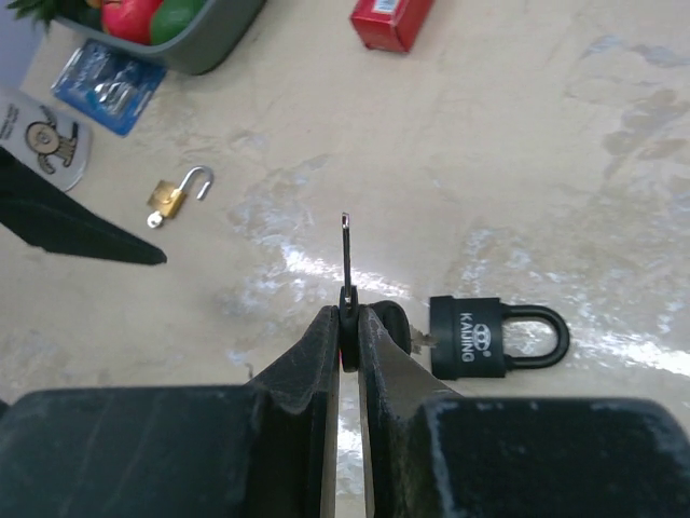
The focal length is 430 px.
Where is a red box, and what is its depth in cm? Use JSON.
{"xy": [386, 24], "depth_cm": 35.2}
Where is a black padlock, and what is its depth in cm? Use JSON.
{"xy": [466, 326], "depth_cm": 28.0}
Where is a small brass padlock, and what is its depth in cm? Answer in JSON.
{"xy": [166, 199], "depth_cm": 44.0}
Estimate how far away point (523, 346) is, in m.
0.29
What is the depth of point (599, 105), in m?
0.31
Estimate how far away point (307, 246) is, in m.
0.37
